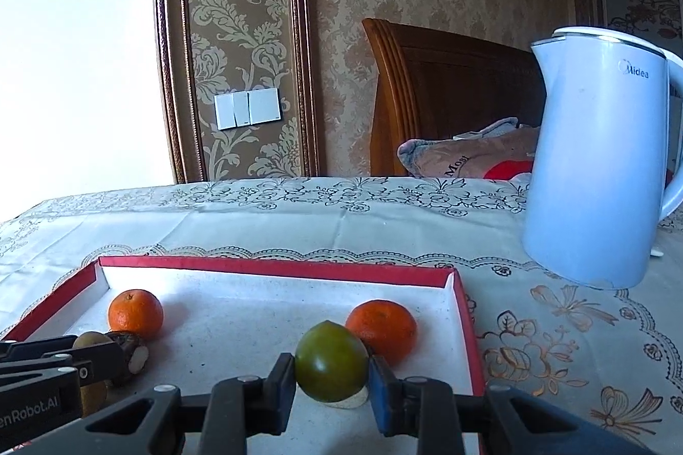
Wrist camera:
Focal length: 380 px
(1) Horizontal direction for moving the green fruit at pixel (329, 357) to the pale blue Midea kettle? (left/right)
Solution: right
(2) The pale blue Midea kettle is fixed. To meet it, should the green fruit at pixel (329, 357) go farther from the camera or closer to the camera? Reply with one of those two words.
Solution: farther
(3) Would you say the green fruit at pixel (329, 357) is narrower than 0.054 m? True or false?
Solution: true
